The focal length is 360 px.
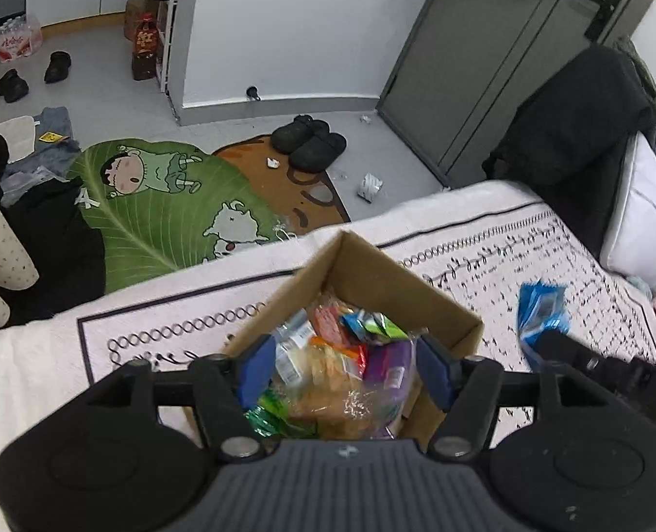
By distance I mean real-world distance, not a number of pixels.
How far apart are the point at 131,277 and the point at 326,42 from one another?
1.056 m

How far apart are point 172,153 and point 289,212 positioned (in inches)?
17.41

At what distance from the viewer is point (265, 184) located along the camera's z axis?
1103mm

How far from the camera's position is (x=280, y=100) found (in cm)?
128.2

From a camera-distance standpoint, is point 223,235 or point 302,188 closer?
point 223,235

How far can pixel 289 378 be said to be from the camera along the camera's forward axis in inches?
10.89

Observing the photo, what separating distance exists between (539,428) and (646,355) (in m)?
0.684

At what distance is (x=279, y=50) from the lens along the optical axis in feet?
3.654

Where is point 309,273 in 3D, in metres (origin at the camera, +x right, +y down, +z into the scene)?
(-0.015, 0.006, 0.295)

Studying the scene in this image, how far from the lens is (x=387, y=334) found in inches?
12.00

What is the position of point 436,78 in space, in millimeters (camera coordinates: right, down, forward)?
(436, -765, 1288)

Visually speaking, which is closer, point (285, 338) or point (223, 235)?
point (285, 338)

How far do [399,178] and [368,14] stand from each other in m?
0.671

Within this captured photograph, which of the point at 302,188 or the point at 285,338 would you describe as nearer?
the point at 285,338

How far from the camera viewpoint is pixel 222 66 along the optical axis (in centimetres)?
106.3

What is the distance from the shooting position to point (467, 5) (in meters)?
1.034

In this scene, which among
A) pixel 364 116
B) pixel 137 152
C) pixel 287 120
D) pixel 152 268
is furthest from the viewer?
pixel 364 116

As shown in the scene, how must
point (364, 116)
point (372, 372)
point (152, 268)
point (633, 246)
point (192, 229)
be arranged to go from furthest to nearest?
point (364, 116), point (192, 229), point (152, 268), point (633, 246), point (372, 372)

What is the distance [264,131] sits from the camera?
4.142 ft

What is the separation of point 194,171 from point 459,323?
0.969 m

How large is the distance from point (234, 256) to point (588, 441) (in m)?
0.353

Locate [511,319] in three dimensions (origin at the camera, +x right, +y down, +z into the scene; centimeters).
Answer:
(24.2, 7.2, 43.1)

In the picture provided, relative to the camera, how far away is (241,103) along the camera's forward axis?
1206mm
